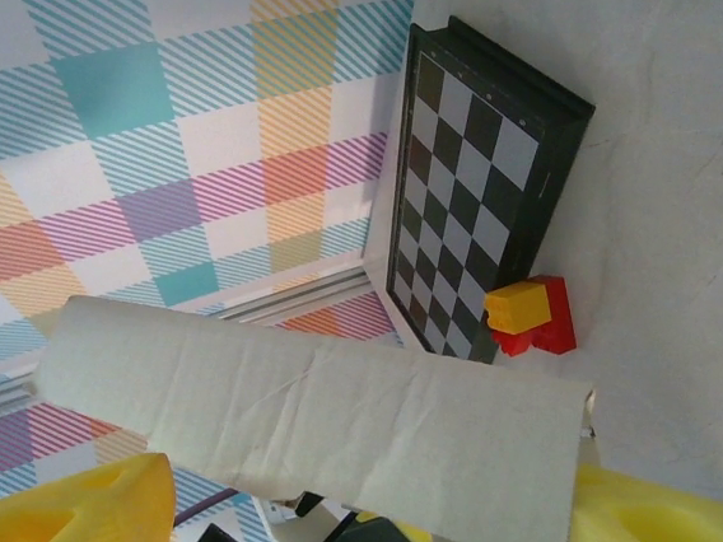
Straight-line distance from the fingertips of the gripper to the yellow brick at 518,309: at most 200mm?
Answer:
no
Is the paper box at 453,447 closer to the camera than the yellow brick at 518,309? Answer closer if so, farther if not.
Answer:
closer
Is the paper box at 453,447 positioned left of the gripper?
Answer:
no
